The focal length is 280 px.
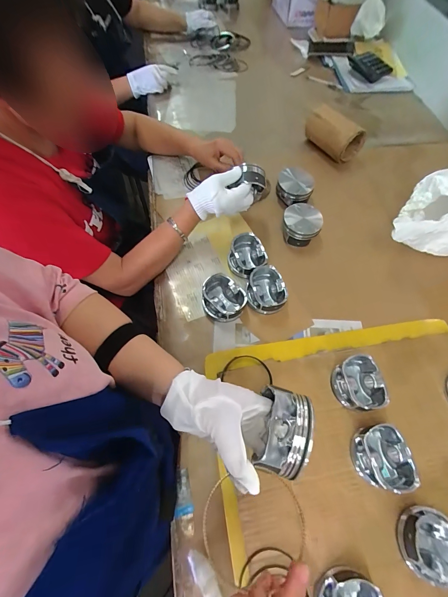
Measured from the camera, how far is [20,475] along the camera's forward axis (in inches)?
6.78

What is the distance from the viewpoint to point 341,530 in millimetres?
405

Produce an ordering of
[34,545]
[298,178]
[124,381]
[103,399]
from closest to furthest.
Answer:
[34,545] < [103,399] < [124,381] < [298,178]

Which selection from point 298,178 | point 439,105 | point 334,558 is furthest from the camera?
point 439,105

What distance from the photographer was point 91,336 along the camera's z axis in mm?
320

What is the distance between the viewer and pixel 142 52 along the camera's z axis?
84.0 centimetres

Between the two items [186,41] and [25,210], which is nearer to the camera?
[25,210]

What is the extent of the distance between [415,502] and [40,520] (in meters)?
0.50

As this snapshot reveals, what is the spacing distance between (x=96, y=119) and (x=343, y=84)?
839 mm

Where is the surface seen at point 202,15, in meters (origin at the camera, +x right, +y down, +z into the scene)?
(-0.074, -0.992, 0.982)

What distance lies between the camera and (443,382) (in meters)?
0.51

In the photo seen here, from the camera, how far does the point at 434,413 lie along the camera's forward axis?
479mm

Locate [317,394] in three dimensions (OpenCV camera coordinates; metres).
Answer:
(0.162, 0.167, 0.485)

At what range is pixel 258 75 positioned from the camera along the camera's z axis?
98.4cm

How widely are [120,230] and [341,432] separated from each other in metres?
0.61

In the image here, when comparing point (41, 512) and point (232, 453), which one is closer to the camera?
point (41, 512)

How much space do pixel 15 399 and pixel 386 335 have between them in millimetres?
579

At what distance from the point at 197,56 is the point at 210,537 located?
1.29 metres

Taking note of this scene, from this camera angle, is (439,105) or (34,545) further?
(439,105)

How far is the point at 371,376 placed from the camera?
0.47 meters

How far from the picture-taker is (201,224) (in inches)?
26.02

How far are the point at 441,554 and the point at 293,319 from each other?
0.39m

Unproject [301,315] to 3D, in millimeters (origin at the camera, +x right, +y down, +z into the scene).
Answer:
(154, 34, 560)
